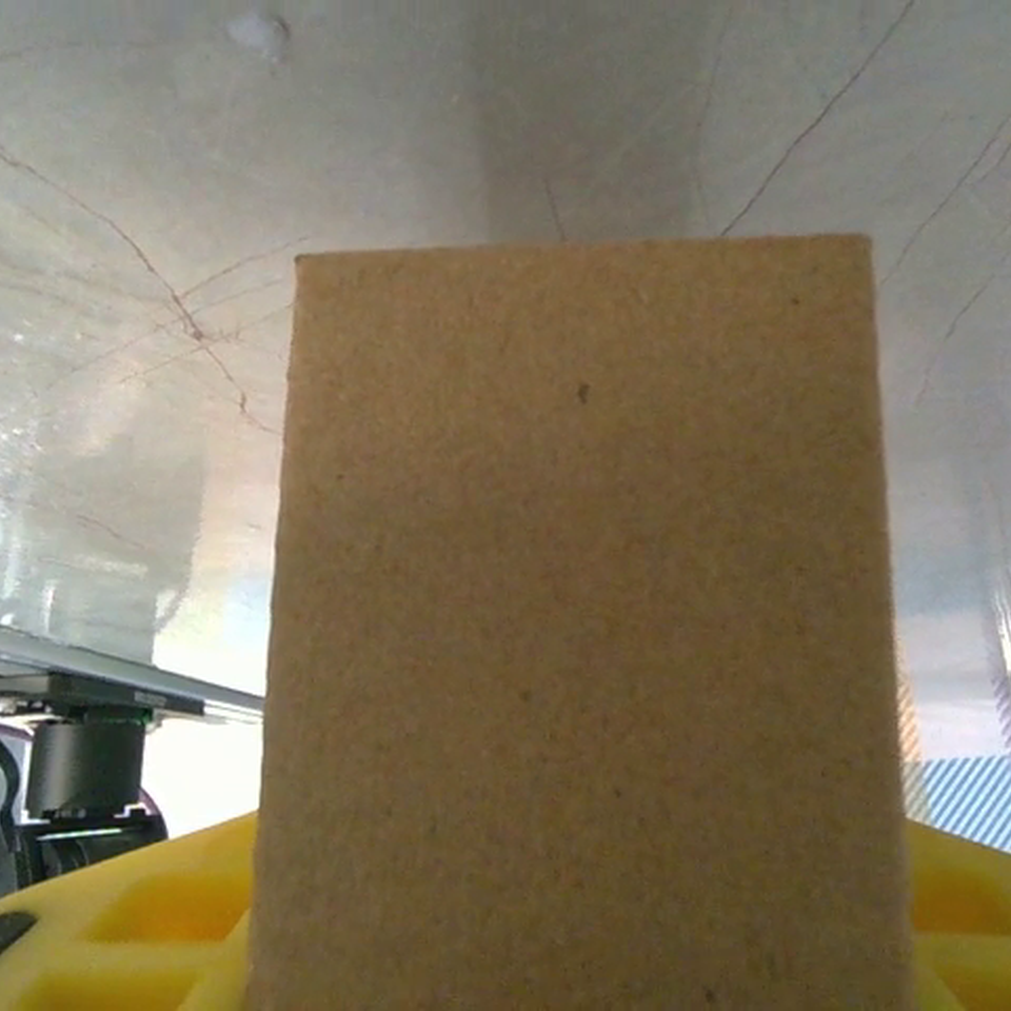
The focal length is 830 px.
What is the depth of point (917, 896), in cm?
6.9
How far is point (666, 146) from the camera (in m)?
0.085
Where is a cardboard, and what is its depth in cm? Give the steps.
Pixel: (582, 721)
Edge pixels: (273, 628), (890, 623)
Size in the image = √((890 - 273)² + (628 - 623)²) = 617 px
Real size ≈ 4.3 cm
Depth = focal length × real size / size in the image = 830 × 4.3 / 617 = 5.8 cm
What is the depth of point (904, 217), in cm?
9.8
